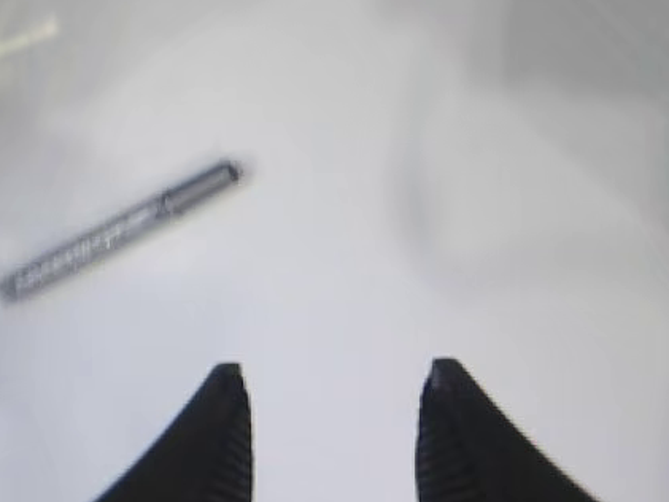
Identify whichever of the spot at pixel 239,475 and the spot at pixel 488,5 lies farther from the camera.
I think the spot at pixel 488,5.
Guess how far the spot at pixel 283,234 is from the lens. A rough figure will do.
Somewhere near 0.34 m.
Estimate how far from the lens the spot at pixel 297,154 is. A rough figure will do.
Around 0.34 m.
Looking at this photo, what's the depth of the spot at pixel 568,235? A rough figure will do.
0.31 m, roughly.
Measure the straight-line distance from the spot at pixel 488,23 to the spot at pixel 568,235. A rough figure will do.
It's about 0.09 m.
